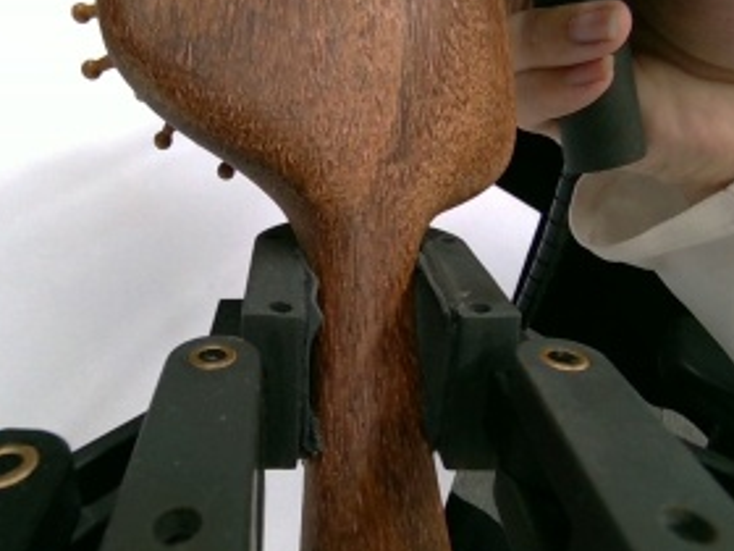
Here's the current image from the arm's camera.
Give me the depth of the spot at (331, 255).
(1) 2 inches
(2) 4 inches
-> (2) 4 inches
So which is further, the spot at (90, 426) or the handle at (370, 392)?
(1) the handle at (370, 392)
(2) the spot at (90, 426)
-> (2) the spot at (90, 426)
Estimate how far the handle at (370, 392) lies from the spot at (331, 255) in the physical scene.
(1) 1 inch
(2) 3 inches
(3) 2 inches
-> (1) 1 inch
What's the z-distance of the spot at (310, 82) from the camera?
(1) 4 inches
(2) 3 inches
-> (1) 4 inches
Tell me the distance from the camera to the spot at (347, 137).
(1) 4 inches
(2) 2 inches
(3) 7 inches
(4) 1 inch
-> (1) 4 inches
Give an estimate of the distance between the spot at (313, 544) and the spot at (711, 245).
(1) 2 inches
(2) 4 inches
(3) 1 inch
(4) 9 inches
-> (4) 9 inches
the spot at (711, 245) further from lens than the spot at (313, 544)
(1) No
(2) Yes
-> (2) Yes
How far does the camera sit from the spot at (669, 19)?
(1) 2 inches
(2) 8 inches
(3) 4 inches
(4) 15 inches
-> (2) 8 inches
